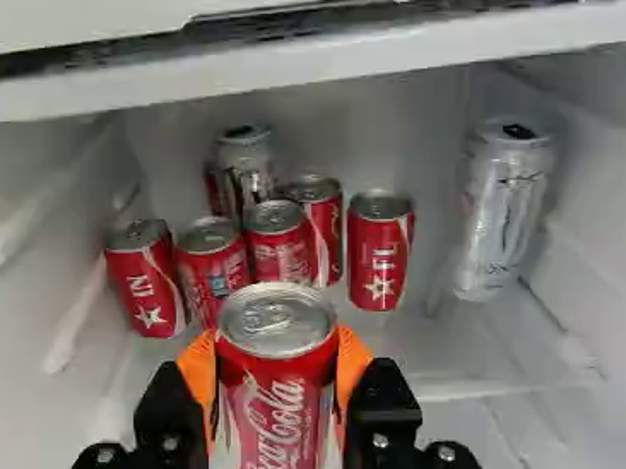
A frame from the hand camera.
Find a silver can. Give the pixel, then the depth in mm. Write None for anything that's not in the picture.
(501, 211), 321 millimeters

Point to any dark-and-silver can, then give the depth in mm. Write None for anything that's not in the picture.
(242, 163), 363 millimeters

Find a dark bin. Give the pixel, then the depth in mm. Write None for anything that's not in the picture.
None

